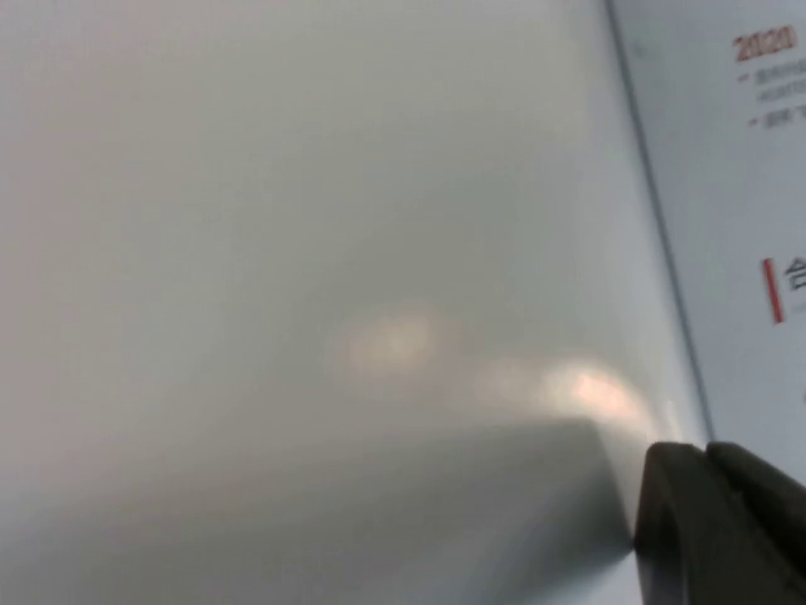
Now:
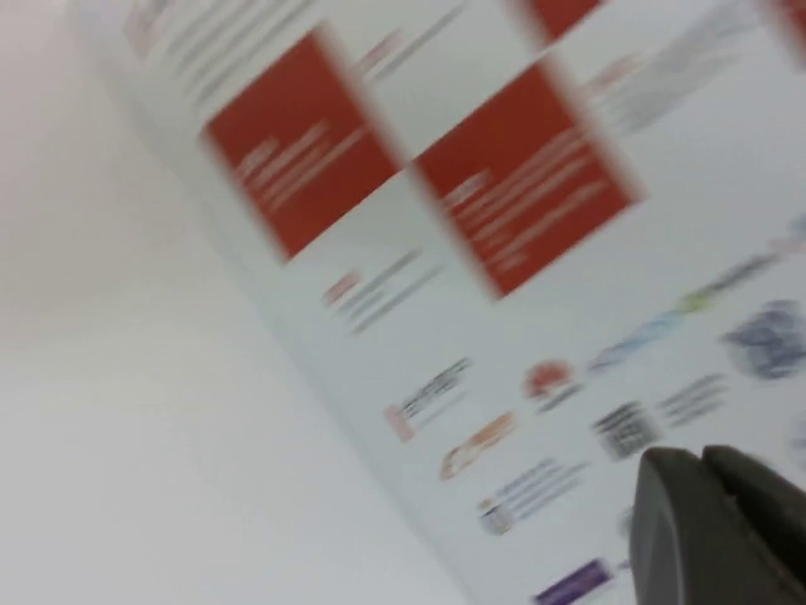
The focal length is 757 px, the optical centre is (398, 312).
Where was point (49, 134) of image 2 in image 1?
out of view
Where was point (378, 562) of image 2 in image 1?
hidden
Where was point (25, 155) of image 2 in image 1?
out of view
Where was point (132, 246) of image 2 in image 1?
out of view
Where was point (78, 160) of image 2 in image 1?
out of view
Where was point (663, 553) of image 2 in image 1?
on the gripper
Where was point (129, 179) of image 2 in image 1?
out of view
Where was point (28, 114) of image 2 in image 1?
out of view
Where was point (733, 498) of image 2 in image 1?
on the gripper
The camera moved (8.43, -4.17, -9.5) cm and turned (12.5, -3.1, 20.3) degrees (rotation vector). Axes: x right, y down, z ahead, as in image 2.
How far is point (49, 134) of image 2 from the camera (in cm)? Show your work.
Same point in image 1: out of view, so can't triangulate
Depth ≈ 23.1 cm
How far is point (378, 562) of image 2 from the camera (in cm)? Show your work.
Same point in image 1: hidden, so can't triangulate
Depth ≈ 24.2 cm
